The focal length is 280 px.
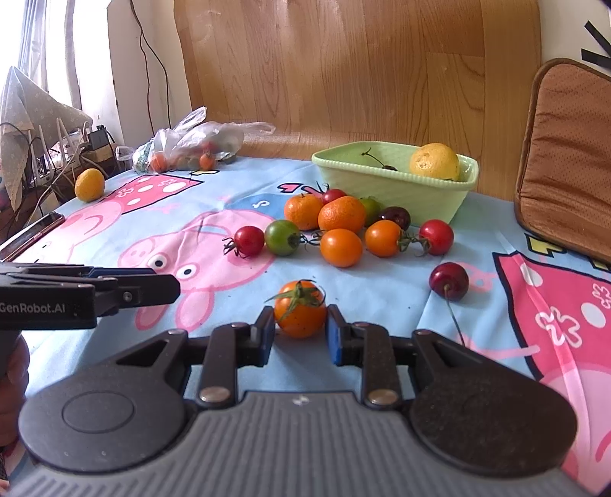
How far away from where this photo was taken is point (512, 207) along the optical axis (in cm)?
30.4

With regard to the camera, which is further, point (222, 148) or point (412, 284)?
point (222, 148)

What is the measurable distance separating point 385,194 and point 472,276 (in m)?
0.109

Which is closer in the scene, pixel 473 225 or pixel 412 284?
pixel 412 284

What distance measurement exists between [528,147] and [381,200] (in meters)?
0.268

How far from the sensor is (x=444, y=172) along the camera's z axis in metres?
0.292

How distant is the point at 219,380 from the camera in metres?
0.062

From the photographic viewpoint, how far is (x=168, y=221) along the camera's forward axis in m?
0.307

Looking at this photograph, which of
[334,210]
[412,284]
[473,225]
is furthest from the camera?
[473,225]

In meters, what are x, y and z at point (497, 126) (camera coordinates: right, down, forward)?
(0.288, -0.174, 0.313)

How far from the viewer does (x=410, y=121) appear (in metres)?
0.394

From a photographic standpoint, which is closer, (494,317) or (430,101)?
(494,317)

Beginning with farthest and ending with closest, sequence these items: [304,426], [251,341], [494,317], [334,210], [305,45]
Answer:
1. [305,45]
2. [334,210]
3. [494,317]
4. [251,341]
5. [304,426]

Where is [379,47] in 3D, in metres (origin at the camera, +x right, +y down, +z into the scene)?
(0.120, -0.300, 0.341)

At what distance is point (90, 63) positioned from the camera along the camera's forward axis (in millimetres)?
587

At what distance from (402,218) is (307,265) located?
9.2 centimetres

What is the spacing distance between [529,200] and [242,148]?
50.9 cm

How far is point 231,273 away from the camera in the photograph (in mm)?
216

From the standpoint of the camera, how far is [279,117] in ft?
1.744

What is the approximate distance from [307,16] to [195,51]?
1.070ft

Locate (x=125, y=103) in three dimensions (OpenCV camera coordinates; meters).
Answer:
(-0.488, -0.401, 0.615)

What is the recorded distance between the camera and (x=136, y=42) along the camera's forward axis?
545 mm

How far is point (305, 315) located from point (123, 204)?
383mm
